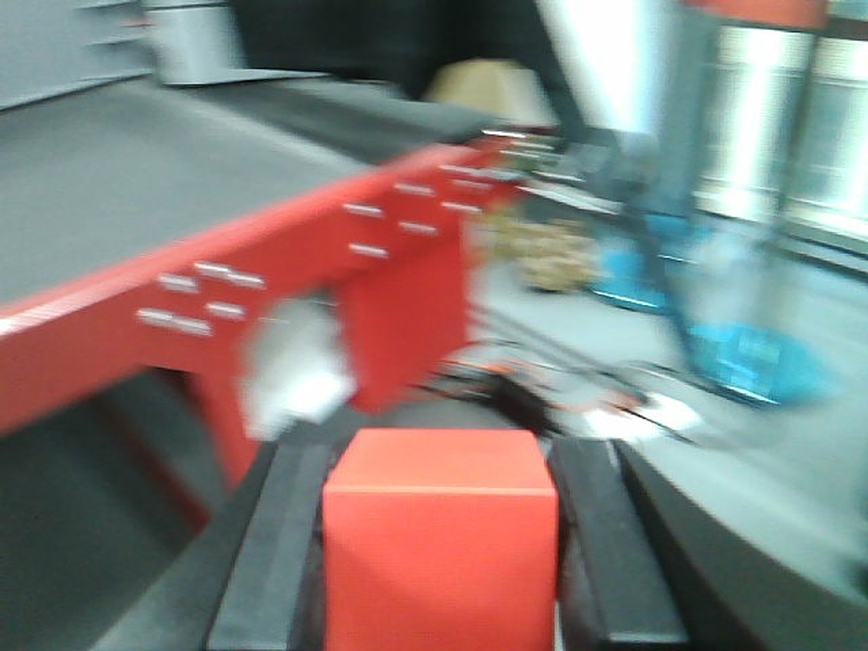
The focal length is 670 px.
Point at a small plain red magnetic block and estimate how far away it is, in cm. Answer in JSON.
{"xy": [441, 516], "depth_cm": 9.5}
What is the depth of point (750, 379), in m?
1.753
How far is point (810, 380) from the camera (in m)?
1.769
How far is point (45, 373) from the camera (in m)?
0.612
